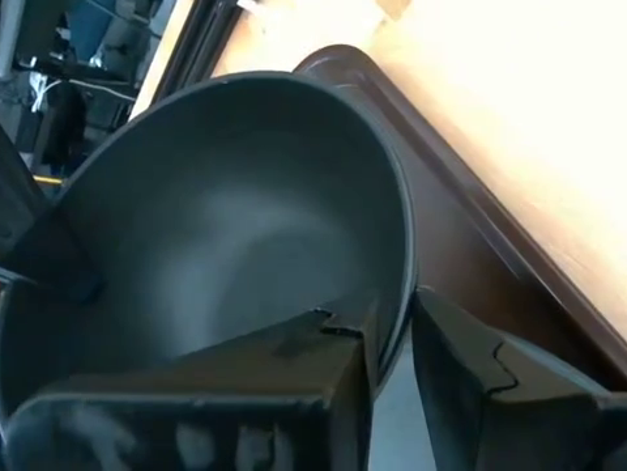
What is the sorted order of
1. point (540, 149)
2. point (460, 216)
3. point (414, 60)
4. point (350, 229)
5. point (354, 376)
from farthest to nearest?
1. point (414, 60)
2. point (460, 216)
3. point (540, 149)
4. point (350, 229)
5. point (354, 376)

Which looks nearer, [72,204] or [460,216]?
[72,204]

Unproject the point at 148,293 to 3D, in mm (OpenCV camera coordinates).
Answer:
(-64, 23, 168)

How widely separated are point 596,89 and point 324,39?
0.198 metres

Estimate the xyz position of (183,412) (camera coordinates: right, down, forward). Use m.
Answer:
(-0.011, 0.015, 0.035)

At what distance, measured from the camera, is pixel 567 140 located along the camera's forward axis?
18.6 centimetres

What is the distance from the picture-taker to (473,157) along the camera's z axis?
21.9 cm

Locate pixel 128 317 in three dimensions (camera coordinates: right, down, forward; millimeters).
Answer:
(-69, 31, 164)

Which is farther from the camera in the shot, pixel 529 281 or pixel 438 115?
pixel 438 115

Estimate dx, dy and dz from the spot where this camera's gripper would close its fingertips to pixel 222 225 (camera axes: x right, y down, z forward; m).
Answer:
(-0.053, -0.024, 0.058)

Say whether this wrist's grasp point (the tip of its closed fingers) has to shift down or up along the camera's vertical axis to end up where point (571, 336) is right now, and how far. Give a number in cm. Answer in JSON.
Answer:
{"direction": "down", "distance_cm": 2.2}

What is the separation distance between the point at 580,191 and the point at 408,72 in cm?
12.7

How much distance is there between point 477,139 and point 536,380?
183 millimetres

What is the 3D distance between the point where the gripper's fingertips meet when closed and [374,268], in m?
0.027

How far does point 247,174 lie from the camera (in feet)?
0.515

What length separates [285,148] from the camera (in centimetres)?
14.5

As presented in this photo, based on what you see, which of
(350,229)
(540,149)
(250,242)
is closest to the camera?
(350,229)

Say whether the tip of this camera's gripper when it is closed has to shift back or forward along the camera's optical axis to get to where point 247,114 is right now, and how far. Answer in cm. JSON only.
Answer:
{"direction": "forward", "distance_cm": 3.4}

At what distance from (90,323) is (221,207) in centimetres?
6.3

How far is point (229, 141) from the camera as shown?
0.498ft

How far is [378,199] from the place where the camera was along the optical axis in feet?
0.405

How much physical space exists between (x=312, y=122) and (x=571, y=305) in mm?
125

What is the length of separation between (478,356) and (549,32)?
0.640ft

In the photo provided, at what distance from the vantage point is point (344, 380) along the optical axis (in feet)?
0.203

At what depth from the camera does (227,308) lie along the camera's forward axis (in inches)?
6.49

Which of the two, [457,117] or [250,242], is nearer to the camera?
[250,242]

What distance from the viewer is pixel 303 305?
15.2cm
